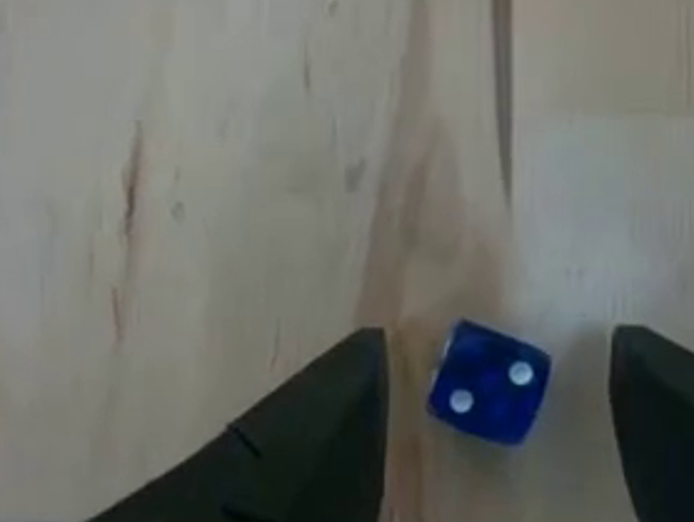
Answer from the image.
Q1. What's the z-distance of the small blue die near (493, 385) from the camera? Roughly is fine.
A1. 4 inches

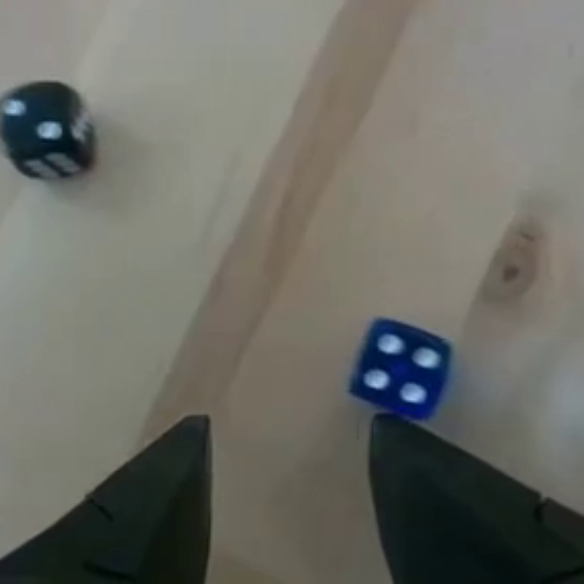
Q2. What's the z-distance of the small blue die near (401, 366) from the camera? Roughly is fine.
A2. 4 inches

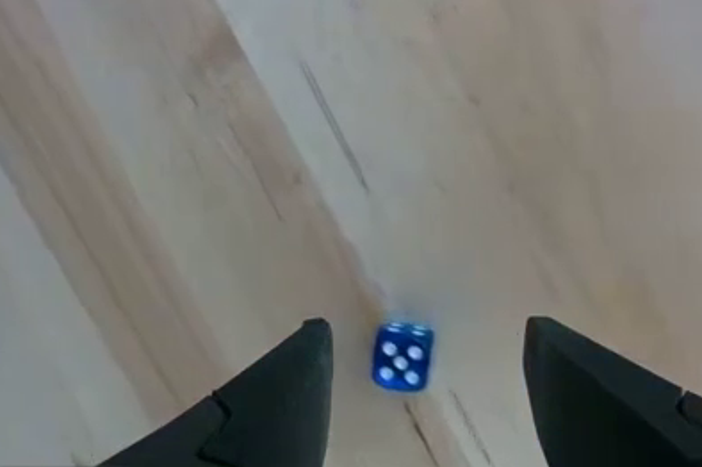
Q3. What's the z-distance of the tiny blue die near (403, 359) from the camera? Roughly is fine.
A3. 5 inches

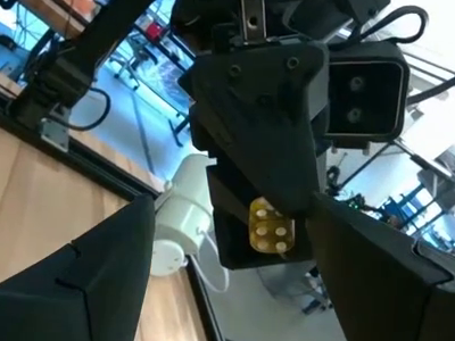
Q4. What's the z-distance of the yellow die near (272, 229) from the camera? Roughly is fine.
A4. 5 inches

